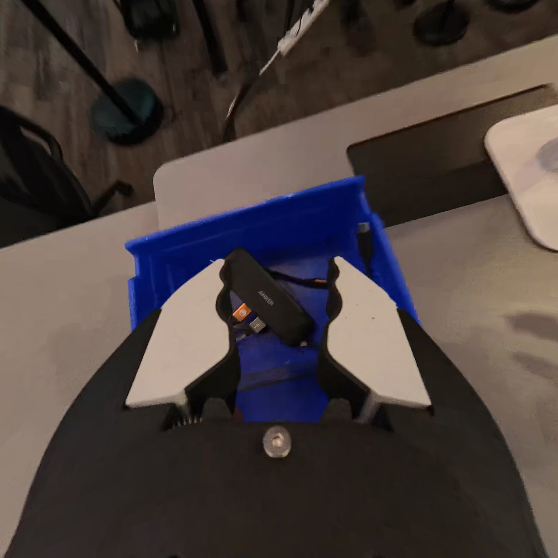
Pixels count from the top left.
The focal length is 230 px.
From this vantage point, how far off is the spot at pixel (387, 41)? In mm, please.

1195

Which object lies further away from the lens, the spot at pixel (414, 10) or the spot at pixel (395, 254)?

spot at pixel (414, 10)

Tell me if the spot at pixel (102, 65) is nearer to the camera than 630 mm. Yes or no?

no

Please determine whether the spot at pixel (298, 67) is closer to the camera than the spot at pixel (429, 240). Yes or no?

no

how far away is the spot at pixel (181, 277) from the camera in this shot
In mm, please.

264

